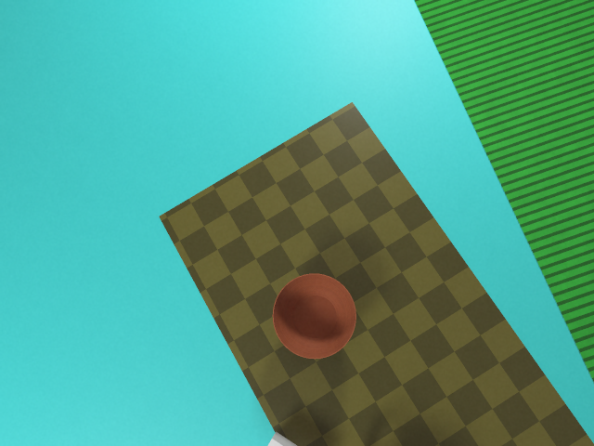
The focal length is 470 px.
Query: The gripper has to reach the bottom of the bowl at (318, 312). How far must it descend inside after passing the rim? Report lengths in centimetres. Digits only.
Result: 4.7
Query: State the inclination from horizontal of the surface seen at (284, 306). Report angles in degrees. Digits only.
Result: 62
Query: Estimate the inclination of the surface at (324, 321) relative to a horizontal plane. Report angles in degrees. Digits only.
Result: 0
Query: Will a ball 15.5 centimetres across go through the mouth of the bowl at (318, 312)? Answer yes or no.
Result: no
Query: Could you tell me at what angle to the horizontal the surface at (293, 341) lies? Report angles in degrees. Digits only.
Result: 63
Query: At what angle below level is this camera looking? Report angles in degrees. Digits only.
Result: 76
